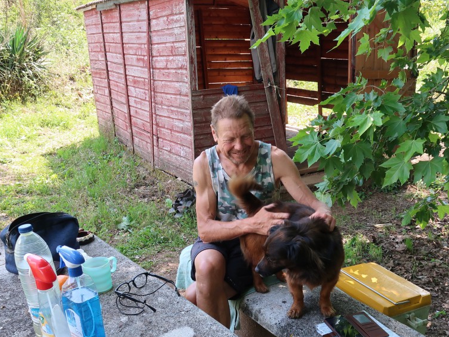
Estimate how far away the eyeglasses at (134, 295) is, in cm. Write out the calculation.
Edges: (117, 286), (173, 286)
Actual span ≈ 29.2 cm
Span in the image = 173 − 117 = 56 px
Focal length ≈ 440 px
Distance = focal length × actual span / span in the image = 440 × 29.2 / 56 = 229.4 cm
